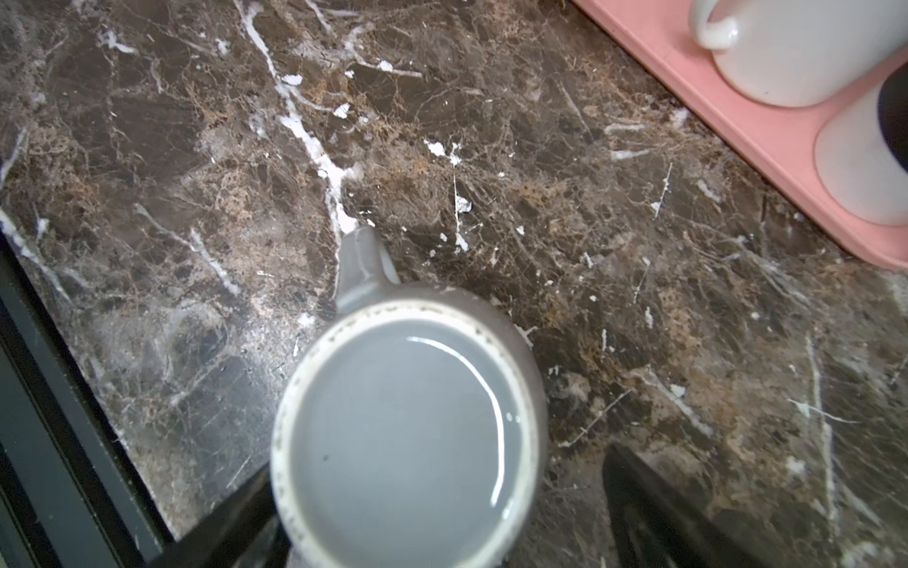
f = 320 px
to get centred horizontally in the frame, the handle at (714, 34) needs to go left.
best vertical move in the frame to get away from the white mug at (792, 50): down
The answer for where the handle at (714, 34) is vertically in the image relative to the pink tray at (771, 133) is up.
Looking at the gripper, you'd find the pink tray at (771, 133) off to the right in this shot.
Side of the gripper the white mug at (792, 50) is on (as seen in the image): right
